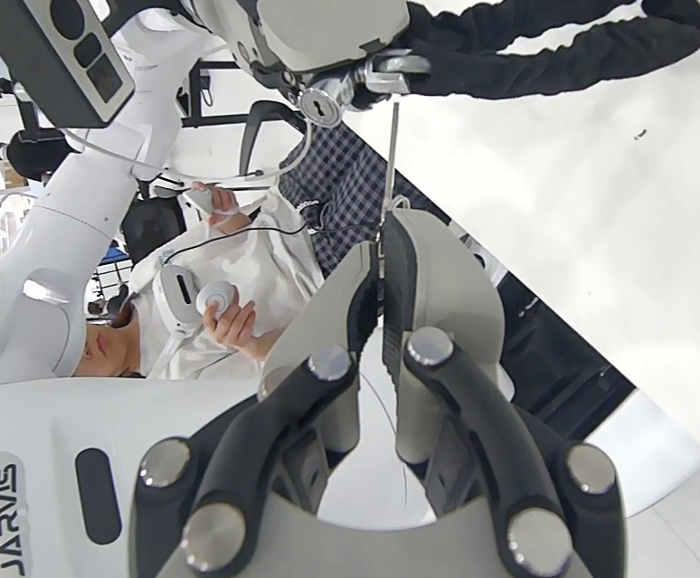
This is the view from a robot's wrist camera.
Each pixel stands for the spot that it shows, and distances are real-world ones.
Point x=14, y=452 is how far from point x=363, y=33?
Approx. 0.335 meters.
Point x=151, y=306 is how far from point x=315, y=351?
Approx. 0.878 meters.
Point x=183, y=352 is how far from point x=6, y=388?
Approx. 0.508 meters.
